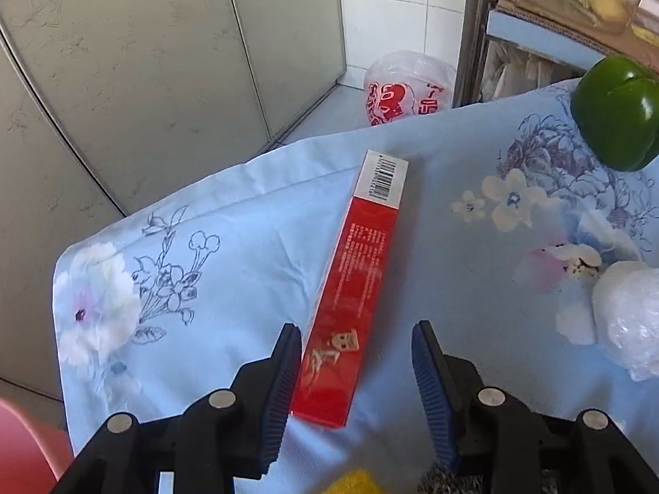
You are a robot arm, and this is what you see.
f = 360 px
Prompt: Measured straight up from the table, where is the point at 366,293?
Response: 1.5 inches

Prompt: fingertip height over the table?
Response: 1.7 inches

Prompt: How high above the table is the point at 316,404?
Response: 1.5 inches

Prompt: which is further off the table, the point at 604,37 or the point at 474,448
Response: the point at 474,448

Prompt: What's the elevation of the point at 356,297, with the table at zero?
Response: 1.5 inches

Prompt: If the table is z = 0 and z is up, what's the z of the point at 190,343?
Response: 0.0 inches

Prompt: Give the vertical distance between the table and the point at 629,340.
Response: 1.2 inches

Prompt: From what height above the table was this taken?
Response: 6.8 inches

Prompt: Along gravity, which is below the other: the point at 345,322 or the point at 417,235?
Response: the point at 417,235

